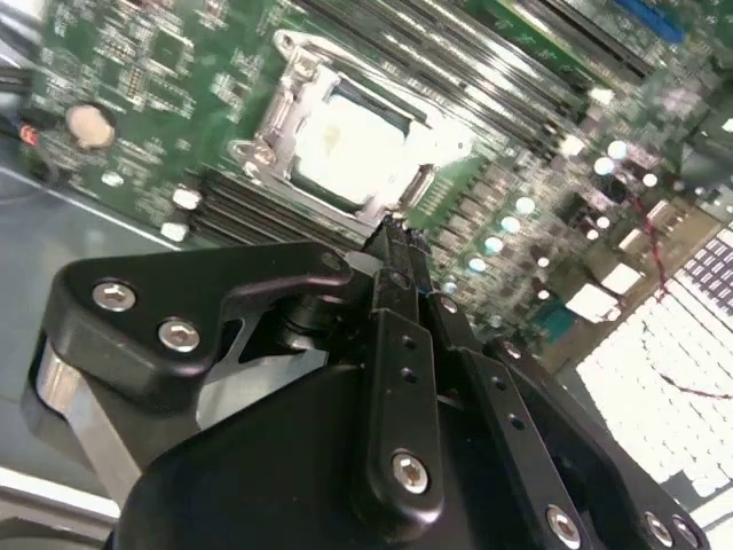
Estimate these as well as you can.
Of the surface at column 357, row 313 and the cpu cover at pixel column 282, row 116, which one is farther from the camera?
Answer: cpu cover at pixel column 282, row 116
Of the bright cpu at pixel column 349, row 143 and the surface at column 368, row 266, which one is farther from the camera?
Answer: bright cpu at pixel column 349, row 143
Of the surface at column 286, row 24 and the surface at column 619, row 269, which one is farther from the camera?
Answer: surface at column 619, row 269
